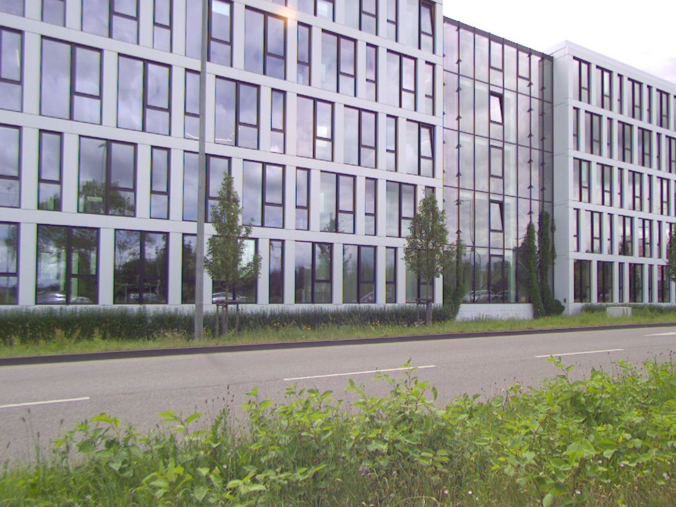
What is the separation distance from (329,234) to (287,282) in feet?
10.8

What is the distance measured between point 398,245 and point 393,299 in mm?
2868

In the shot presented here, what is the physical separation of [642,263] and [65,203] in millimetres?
40670

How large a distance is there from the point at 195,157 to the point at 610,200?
35.8 m

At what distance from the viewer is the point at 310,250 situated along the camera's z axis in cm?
2588

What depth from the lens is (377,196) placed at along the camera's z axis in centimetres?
2790

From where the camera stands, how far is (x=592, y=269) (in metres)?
37.1

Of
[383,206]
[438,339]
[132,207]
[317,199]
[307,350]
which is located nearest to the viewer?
[307,350]

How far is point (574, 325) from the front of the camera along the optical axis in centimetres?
1663

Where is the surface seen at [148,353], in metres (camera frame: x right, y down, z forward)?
(-3.74, 1.90, 10.19)

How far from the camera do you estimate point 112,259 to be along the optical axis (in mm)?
21257

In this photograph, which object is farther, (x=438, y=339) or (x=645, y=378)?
(x=438, y=339)

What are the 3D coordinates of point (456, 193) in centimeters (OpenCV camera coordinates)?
(756, -366, 3258)

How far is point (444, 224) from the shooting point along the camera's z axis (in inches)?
952

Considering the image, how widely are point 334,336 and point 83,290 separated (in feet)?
42.8

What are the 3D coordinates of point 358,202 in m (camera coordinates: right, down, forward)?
(1.10, -2.61, 27.25)

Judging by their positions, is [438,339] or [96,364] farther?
[438,339]

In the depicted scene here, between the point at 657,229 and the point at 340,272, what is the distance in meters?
28.5

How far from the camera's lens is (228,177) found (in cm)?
2377

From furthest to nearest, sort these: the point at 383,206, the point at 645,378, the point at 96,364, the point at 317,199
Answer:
the point at 383,206 → the point at 317,199 → the point at 96,364 → the point at 645,378

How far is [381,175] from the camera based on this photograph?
92.2ft

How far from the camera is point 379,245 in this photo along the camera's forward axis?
27774 millimetres

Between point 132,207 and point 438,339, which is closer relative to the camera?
point 438,339
